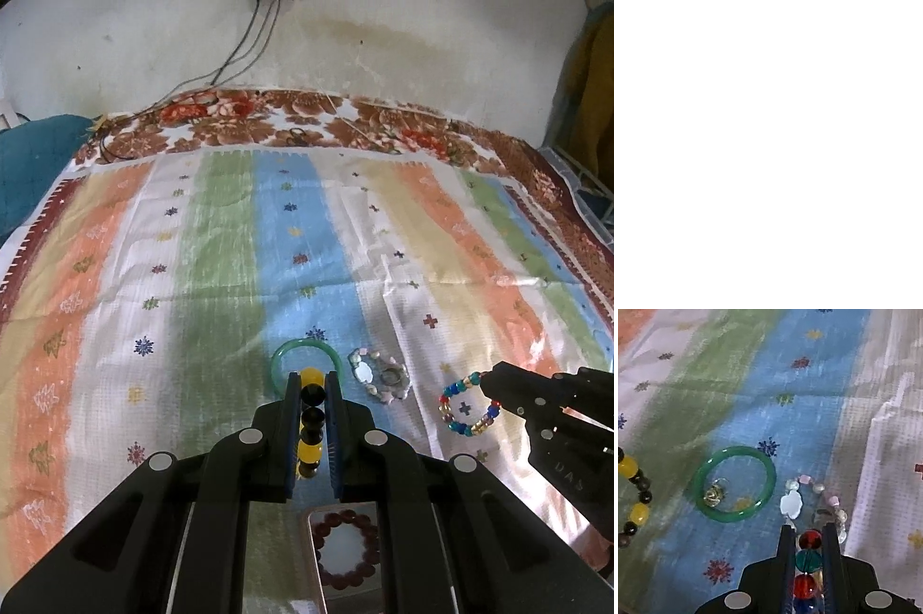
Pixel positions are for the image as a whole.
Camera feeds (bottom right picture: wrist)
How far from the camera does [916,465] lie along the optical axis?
0.834 feet

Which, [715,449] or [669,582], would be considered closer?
[669,582]

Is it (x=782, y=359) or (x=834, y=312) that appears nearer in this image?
(x=782, y=359)

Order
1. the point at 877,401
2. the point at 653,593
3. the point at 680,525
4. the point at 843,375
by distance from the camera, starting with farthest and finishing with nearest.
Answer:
1. the point at 843,375
2. the point at 877,401
3. the point at 680,525
4. the point at 653,593

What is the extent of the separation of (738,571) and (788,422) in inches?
5.58

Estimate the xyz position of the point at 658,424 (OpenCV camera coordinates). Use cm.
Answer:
(-12.2, -3.9, 34.6)

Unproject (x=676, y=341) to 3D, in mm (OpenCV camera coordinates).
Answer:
(-132, -162, 427)

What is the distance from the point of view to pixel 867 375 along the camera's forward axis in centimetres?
32.2

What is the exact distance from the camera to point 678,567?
0.819 ft

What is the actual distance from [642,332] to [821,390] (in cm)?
31.2

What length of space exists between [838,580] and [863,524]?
16.1 centimetres

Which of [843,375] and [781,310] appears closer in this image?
[843,375]

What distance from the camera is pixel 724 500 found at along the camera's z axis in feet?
0.915

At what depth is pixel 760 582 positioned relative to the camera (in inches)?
3.50

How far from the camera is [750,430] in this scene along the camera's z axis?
315mm

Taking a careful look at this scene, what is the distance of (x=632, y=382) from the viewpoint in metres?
0.396

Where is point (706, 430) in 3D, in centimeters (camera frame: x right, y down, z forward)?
(-6.3, -3.0, 32.7)

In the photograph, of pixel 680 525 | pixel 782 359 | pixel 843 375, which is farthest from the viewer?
pixel 782 359

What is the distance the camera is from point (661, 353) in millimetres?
420

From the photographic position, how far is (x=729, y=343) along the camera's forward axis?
401mm

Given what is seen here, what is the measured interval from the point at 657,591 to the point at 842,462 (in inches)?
7.25

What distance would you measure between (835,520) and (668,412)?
0.712 feet

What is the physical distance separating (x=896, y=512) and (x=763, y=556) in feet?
0.347
